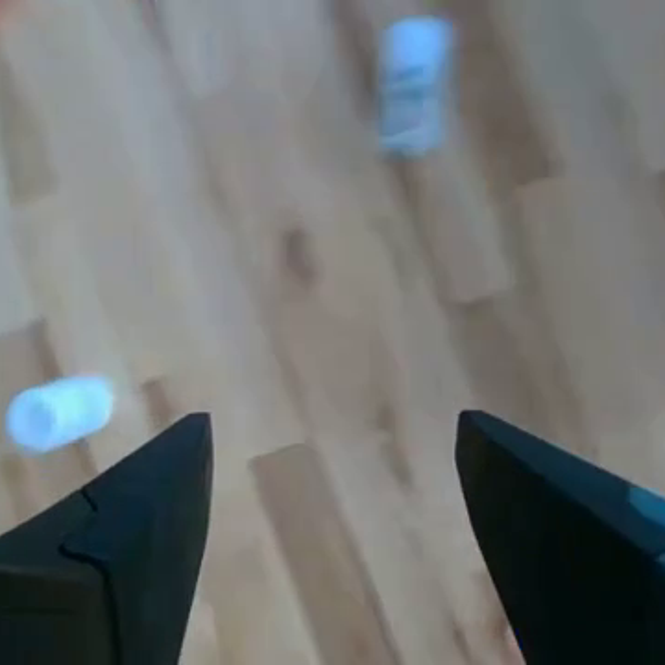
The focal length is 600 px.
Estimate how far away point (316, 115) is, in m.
0.339
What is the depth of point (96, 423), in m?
0.338
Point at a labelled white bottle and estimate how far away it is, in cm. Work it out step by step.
Pixel: (60, 412)
Edges: (51, 383), (69, 441)
Apparent size = √((69 - 51)² + (441 - 383)²) = 61 px
Physical size ≈ 3.1 cm
Depth = focal length × physical size / apparent size = 600 × 3.1 / 61 = 30.5 cm
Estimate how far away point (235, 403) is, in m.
0.346
